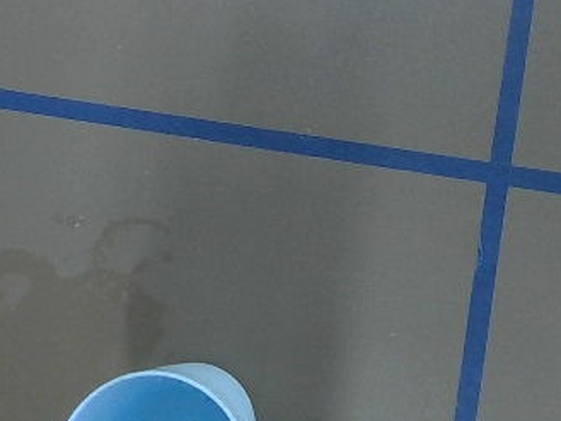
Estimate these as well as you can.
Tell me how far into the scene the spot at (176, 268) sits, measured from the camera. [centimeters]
around 39.3 centimeters

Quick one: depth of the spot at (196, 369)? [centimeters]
around 35.5 centimeters

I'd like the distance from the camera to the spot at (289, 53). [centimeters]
around 38.8 centimeters

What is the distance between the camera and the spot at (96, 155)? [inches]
around 15.6 inches

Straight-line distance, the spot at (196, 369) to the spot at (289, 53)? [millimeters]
around 157 millimeters

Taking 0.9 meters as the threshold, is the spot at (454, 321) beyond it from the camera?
no

